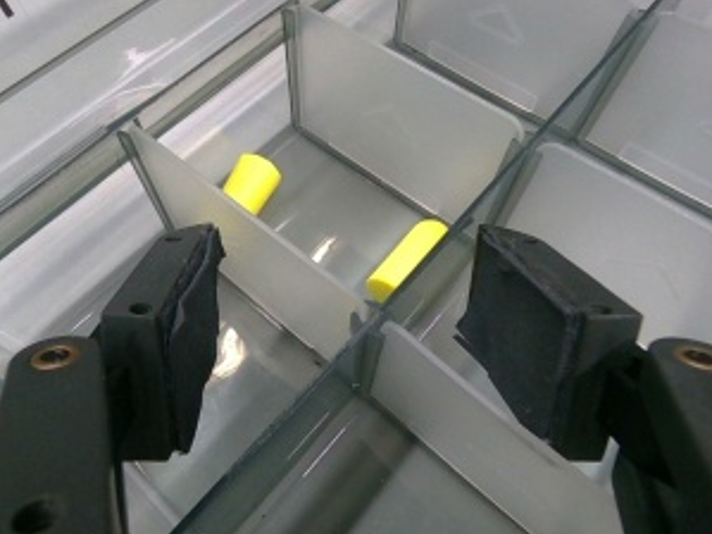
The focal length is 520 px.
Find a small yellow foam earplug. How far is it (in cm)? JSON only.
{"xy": [255, 177], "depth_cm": 13.4}
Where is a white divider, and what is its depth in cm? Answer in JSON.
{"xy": [289, 287], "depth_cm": 10.1}
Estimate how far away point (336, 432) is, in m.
0.113
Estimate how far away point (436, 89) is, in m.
0.106
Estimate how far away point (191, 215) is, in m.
0.113
